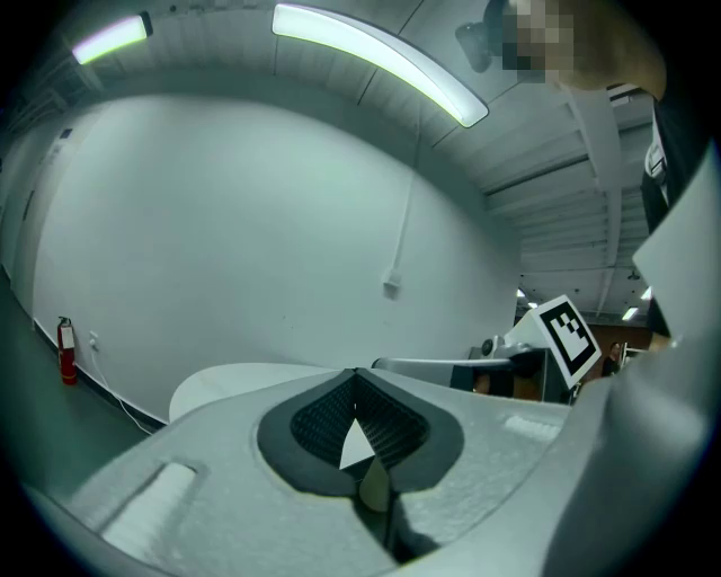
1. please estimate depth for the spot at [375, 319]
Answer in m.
0.987 m
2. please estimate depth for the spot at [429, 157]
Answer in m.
1.207 m
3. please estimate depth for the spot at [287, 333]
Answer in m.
0.800 m
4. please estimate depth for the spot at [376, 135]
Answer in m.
1.008 m
